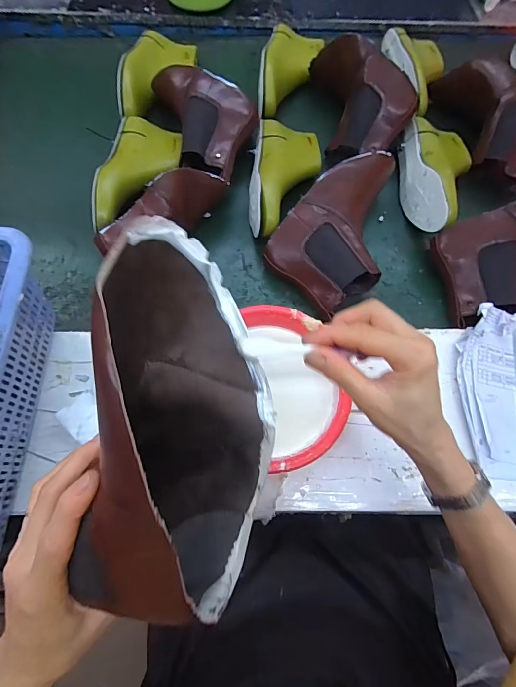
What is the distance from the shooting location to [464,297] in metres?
0.542

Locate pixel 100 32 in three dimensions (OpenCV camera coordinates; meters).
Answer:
(-0.351, -0.692, 0.811)

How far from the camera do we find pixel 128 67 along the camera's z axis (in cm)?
66.9

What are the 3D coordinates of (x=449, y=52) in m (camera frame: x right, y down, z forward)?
(0.452, -0.689, 0.863)

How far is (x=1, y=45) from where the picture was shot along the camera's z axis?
32.11 inches

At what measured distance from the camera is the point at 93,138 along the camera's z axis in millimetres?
655

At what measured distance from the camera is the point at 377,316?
297 mm

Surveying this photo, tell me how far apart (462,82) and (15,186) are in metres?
0.828

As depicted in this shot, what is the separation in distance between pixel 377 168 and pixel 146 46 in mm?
512

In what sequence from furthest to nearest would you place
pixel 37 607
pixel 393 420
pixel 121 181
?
pixel 121 181, pixel 393 420, pixel 37 607

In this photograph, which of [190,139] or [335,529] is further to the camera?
[190,139]

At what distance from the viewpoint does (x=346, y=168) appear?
1.838 ft

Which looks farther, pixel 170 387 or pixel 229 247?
pixel 229 247

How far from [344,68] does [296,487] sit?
2.284 feet

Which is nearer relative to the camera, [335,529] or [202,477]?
[202,477]

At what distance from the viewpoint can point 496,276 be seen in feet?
1.738

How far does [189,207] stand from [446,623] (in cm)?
82.9

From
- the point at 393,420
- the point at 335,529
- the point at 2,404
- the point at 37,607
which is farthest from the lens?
the point at 335,529

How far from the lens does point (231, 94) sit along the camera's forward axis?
0.609m

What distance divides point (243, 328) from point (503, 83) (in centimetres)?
71.3

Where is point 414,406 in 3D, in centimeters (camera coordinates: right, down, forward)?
(11.8, 4.8, 27.6)

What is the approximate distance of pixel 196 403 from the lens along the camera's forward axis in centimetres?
27.3

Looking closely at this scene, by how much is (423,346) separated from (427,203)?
0.423 meters
